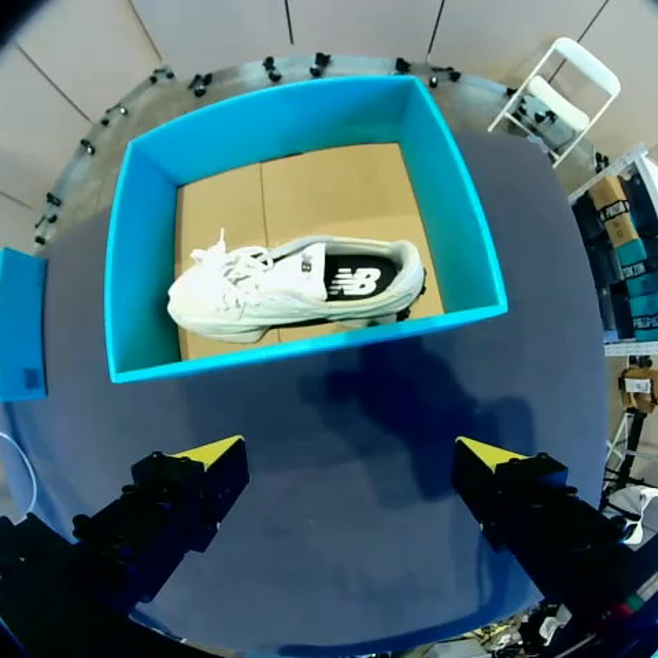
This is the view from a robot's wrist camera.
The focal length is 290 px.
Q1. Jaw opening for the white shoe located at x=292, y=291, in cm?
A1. 8 cm

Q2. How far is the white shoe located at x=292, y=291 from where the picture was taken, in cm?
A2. 24 cm

